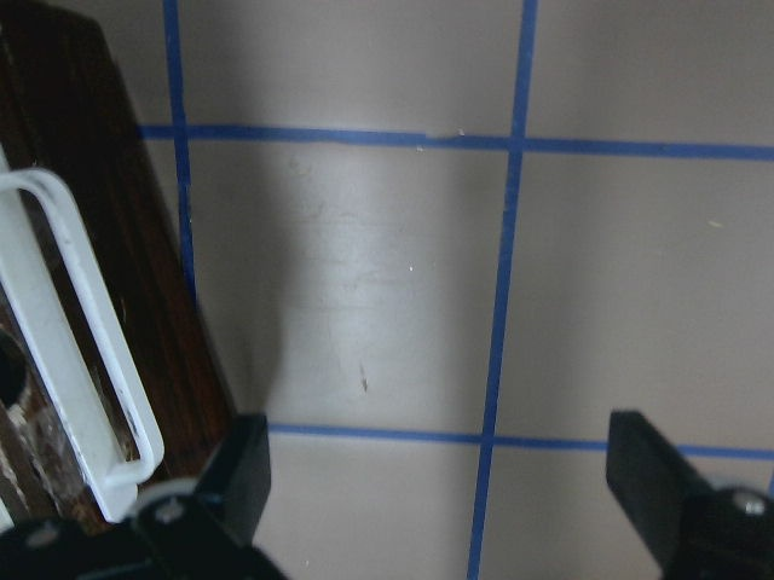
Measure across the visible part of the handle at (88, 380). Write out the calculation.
Actual size ~ 17.5 cm
Edges: (11, 171), (133, 500)
Size in pixels = sqrt((133 - 11)**2 + (500 - 171)**2) = 351 px
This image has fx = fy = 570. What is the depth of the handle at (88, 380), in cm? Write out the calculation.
Depth = focal length * actual size / size in pixels = 570 * 17.5 / 351 = 28.4 cm
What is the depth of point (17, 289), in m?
0.253
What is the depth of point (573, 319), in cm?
42.5
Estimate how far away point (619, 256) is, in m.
0.409
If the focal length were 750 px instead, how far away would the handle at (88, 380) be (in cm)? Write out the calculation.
Depth = focal length * actual size / size in pixels = 750 * 17.5 / 351 = 37.4 cm
